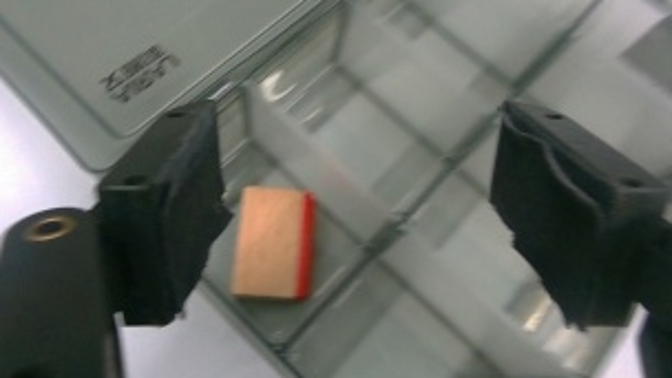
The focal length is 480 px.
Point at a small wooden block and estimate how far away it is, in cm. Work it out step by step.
Pixel: (277, 211)
Edges: (270, 298), (280, 188)
Size in the image = √((280 - 270)² + (298 - 188)²) = 110 px
Real size ≈ 3.5 cm
Depth = focal length · real size / size in the image = 480 · 3.5 / 110 = 15.3 cm
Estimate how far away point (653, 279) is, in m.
0.071
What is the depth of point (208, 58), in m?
0.181
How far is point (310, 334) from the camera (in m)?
0.157
